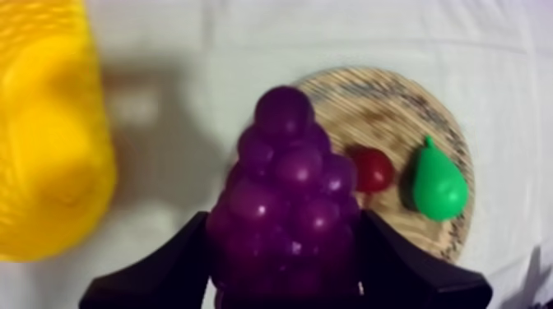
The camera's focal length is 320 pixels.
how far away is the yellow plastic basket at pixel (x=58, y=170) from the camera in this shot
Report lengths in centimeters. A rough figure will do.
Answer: 29 cm.
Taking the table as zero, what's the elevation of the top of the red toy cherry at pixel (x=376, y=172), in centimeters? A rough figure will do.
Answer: 5 cm.
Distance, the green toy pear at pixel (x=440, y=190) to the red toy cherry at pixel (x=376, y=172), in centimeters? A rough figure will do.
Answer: 8 cm.
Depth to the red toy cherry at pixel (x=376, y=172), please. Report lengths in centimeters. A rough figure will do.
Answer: 31 cm.
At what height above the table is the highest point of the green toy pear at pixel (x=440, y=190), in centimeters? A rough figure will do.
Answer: 6 cm.
